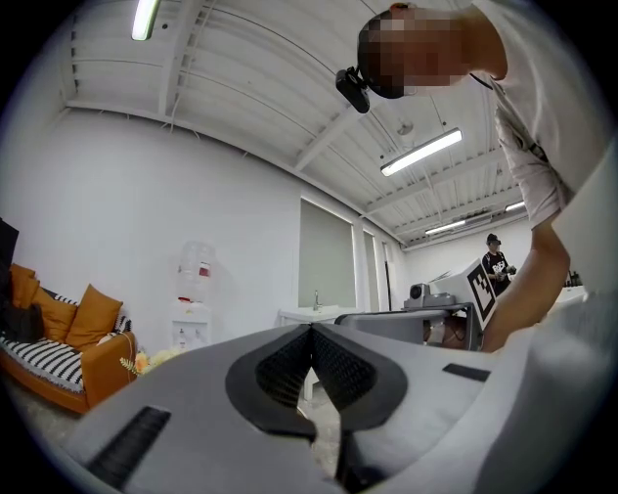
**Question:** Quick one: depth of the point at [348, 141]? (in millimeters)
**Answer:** 1794

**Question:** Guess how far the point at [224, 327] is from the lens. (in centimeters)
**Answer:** 118

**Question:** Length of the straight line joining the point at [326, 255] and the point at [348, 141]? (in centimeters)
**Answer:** 180

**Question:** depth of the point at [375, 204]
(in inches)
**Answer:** 119

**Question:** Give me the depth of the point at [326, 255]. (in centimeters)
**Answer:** 246

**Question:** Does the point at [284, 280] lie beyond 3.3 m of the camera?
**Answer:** no

